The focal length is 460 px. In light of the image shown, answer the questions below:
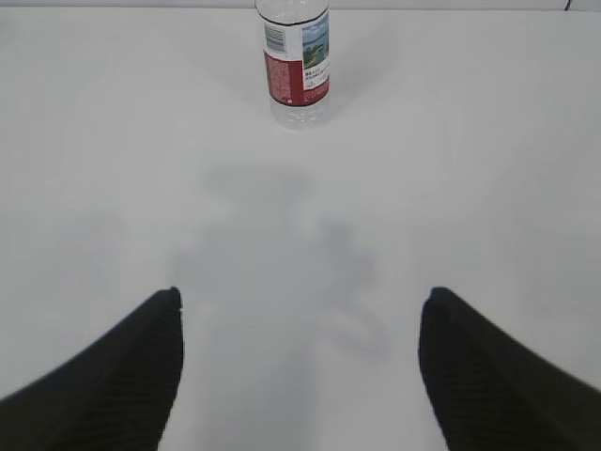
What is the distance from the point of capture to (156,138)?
1.576 ft

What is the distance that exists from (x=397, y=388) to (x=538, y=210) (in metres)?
0.204

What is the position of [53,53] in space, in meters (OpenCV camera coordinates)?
(-0.306, -0.190, 0.570)

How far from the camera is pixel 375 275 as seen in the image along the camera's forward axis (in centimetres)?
38.0

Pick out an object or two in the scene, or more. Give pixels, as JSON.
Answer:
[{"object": "water bottle", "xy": [297, 60]}]

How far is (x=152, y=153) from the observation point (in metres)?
0.468

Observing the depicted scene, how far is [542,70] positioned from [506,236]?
229 millimetres

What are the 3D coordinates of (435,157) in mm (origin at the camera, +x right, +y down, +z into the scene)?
(129, -50, 449)

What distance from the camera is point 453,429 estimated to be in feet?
0.319

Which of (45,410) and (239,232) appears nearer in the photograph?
(45,410)

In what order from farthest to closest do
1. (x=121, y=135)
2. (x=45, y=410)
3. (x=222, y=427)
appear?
(x=121, y=135) → (x=222, y=427) → (x=45, y=410)

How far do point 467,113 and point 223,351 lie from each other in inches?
13.26

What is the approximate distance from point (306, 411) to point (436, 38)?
44.3 centimetres

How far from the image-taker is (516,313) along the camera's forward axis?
356mm

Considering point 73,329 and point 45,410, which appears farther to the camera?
point 73,329

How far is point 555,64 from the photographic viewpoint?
20.36 inches

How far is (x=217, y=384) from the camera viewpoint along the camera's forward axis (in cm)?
33.6

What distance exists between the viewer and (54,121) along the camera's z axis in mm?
500
